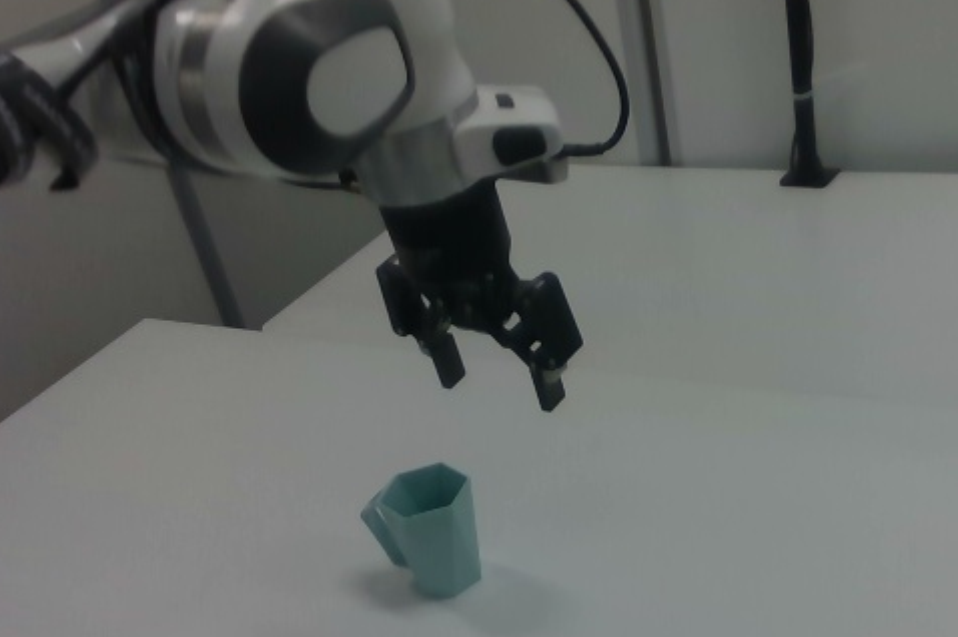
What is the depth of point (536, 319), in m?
0.773
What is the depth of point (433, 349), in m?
0.856
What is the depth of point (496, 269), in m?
0.771
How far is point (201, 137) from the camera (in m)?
0.628
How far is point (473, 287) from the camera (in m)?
0.788
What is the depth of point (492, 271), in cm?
77.1
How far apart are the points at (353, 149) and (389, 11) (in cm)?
7.4
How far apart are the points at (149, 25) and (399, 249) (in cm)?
19.4
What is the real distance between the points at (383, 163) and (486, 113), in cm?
6.7
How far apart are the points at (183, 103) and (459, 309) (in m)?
0.238
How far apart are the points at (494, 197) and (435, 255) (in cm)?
5.2
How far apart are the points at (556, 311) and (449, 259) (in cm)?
7.5
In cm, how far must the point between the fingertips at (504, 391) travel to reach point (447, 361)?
4.7
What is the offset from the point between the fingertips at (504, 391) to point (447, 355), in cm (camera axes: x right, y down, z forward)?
-4.1, -2.6, 0.8
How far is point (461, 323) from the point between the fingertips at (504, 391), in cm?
6.6
